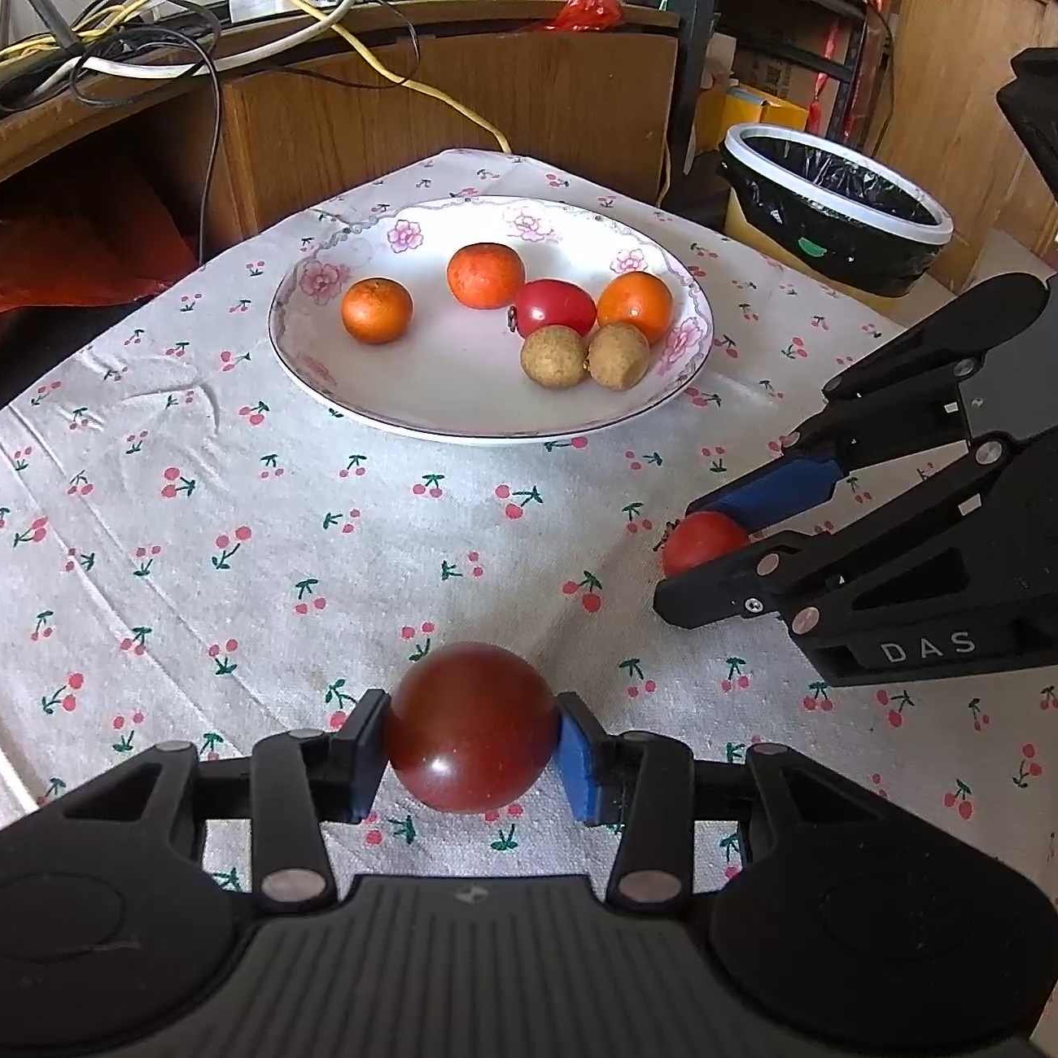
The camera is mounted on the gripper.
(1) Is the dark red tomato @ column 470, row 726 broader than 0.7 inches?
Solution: yes
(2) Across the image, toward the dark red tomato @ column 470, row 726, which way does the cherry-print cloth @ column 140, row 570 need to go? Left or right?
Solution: right
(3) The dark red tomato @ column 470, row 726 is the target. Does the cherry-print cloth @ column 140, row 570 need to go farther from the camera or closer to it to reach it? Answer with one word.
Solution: closer
